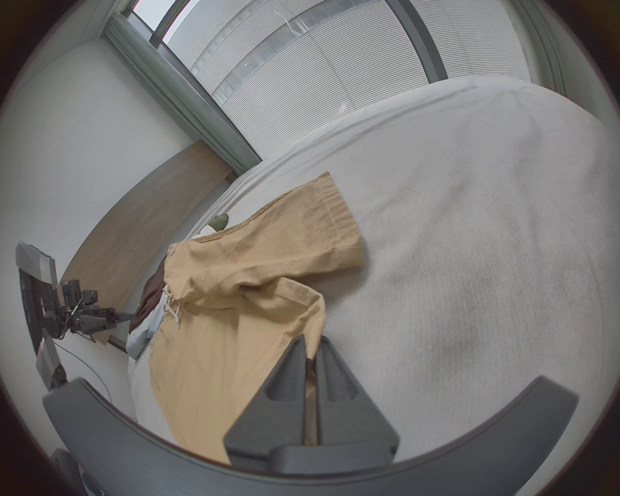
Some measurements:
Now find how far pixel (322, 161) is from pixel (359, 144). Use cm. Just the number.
9.2
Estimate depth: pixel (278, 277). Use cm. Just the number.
13.6
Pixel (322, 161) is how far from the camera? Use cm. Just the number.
36.1
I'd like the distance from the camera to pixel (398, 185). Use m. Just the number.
0.169
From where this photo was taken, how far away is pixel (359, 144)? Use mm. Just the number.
314
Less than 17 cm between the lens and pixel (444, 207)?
yep
